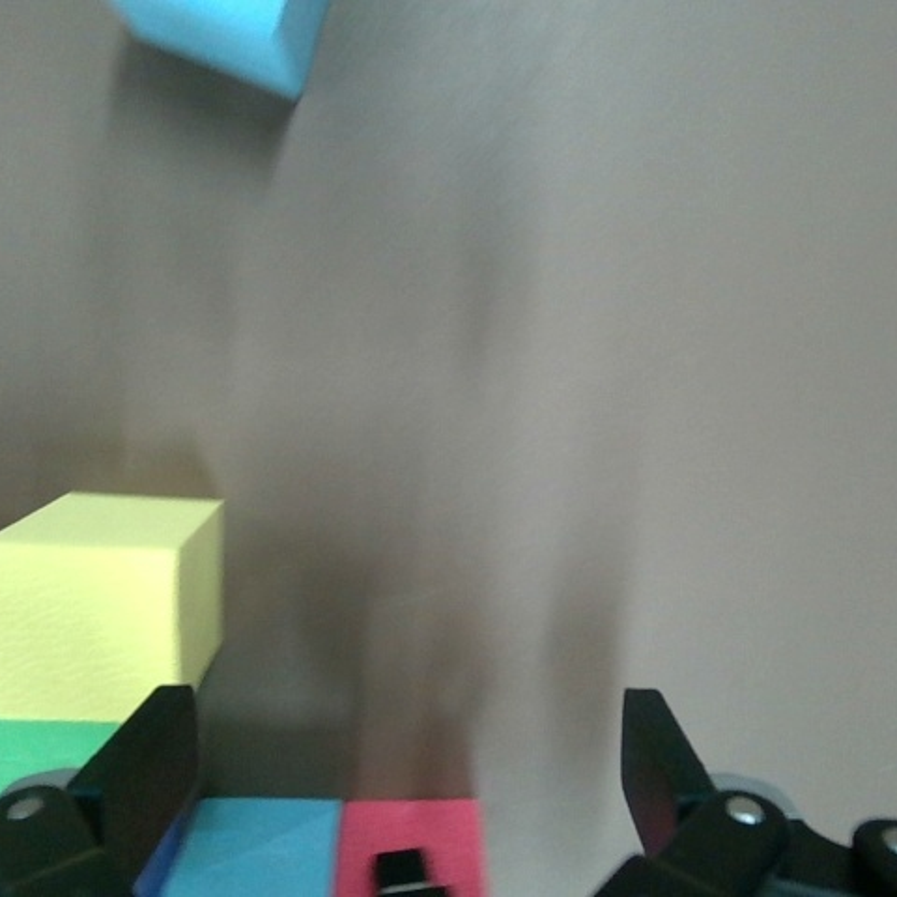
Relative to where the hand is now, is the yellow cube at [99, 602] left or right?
Left

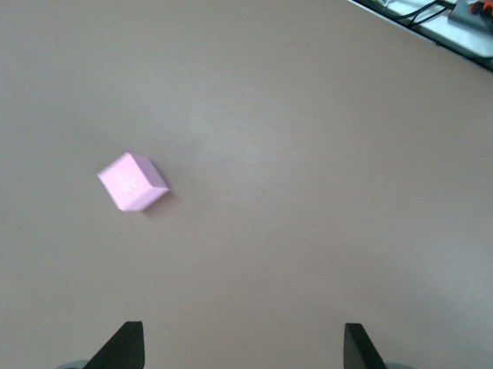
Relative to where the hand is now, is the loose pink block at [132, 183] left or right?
Left

